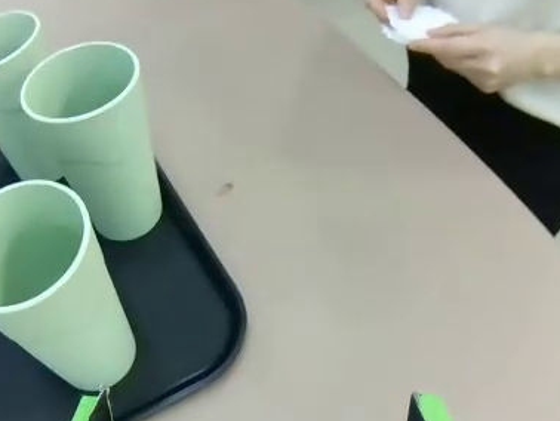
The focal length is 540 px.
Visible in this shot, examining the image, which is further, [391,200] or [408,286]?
[391,200]

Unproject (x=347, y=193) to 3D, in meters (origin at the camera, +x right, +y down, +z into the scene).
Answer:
(0.062, -0.016, 0.495)

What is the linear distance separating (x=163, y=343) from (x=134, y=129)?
164 mm

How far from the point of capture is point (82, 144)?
34.5 centimetres

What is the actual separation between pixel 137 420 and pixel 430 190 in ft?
1.086

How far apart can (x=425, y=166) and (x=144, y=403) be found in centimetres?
34.0

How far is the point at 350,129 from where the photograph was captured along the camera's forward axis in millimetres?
545

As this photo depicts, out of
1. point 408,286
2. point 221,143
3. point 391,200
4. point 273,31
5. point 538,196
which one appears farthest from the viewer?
point 538,196

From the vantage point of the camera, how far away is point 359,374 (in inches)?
15.40

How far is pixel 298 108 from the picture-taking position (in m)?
0.562

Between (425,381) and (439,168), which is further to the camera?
(439,168)

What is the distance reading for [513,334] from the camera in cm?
41.1

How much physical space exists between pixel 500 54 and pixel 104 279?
0.442 meters

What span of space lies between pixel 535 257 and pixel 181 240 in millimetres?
321

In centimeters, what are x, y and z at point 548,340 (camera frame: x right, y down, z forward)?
(22.9, 10.5, 40.7)

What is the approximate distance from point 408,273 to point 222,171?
0.196m

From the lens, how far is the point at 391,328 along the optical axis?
41.5 centimetres

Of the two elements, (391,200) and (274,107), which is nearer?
(391,200)

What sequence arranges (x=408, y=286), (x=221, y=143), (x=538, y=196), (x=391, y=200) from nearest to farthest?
(x=408, y=286), (x=391, y=200), (x=221, y=143), (x=538, y=196)

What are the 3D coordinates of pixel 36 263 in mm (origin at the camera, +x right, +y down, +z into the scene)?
(-168, 34, 344)

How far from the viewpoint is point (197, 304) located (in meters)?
0.420

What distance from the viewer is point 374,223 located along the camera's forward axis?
475mm

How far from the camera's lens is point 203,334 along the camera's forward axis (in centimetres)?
40.4
